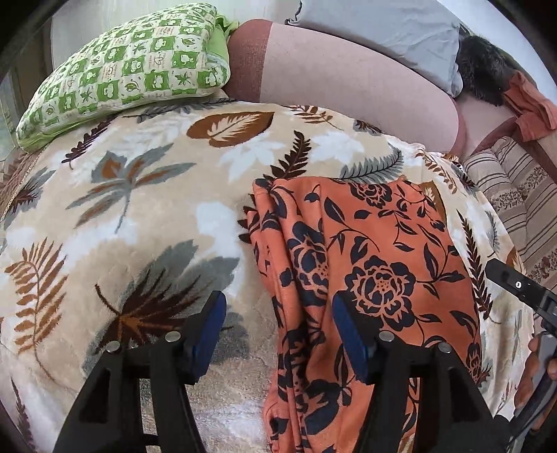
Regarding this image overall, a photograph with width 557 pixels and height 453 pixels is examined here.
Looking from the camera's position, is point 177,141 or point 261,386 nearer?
point 261,386

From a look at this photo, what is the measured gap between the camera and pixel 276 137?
1.028 feet

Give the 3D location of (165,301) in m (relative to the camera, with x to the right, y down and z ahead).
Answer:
(-0.093, 0.052, 0.156)

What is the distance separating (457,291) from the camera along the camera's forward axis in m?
0.160

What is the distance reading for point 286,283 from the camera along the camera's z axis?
138mm

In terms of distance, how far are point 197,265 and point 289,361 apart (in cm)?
11.4

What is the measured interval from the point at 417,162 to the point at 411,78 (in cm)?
27.7

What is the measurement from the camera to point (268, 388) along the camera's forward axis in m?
0.135

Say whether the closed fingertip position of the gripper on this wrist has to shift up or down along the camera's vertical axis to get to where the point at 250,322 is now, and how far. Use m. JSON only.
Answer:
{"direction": "down", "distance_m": 0.032}

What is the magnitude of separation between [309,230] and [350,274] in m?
0.045

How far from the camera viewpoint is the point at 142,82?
0.764 ft

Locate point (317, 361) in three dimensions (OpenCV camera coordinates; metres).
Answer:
(0.024, 0.073, 0.112)

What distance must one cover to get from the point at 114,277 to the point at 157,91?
315 mm

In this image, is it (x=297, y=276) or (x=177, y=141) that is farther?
(x=177, y=141)

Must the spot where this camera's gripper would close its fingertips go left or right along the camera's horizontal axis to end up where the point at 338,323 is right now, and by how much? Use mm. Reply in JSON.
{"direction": "right", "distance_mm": 32}

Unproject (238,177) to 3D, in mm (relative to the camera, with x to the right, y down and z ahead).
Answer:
(-47, -75, 248)

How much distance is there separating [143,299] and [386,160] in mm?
424

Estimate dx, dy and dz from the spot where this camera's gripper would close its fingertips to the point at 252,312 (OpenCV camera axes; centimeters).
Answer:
(-2.0, 2.5, 3.7)

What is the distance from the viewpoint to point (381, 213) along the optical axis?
20.1 cm

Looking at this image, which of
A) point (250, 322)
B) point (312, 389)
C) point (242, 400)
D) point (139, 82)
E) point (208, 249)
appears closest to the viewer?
point (312, 389)

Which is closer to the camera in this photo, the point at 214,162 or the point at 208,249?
the point at 208,249

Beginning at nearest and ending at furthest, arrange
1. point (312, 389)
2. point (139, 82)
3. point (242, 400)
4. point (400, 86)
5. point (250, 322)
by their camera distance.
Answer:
1. point (312, 389)
2. point (242, 400)
3. point (250, 322)
4. point (139, 82)
5. point (400, 86)

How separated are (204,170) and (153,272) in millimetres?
141

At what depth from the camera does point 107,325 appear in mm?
127

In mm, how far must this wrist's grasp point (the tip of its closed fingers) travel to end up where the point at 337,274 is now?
48

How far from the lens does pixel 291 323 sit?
12.4 centimetres

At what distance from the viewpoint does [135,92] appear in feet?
0.791
